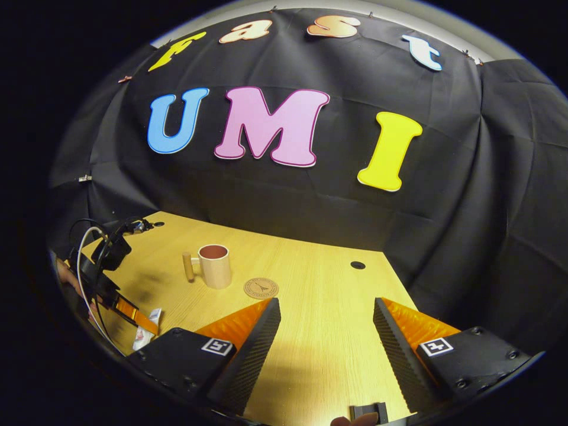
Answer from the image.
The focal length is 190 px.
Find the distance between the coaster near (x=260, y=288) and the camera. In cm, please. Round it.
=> Somewhere near 44 centimetres.
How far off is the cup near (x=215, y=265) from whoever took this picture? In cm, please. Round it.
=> That's 41 centimetres.
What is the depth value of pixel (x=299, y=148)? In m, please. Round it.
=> Approximately 0.60 metres.
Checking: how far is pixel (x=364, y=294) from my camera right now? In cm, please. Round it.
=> Estimated at 43 centimetres.
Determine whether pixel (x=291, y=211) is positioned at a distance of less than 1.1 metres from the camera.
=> yes
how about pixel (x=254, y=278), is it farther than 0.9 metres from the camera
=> no
